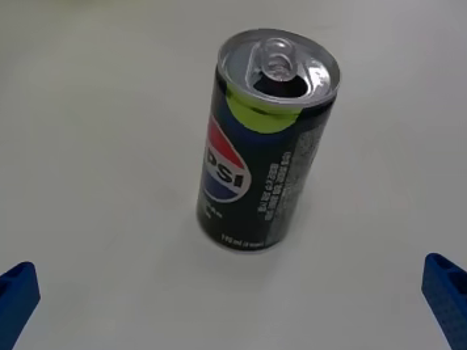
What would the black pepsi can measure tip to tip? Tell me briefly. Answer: Around 11.2 centimetres, longest side.
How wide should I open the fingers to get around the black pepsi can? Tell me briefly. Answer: Around 4.8 centimetres, I'd say.
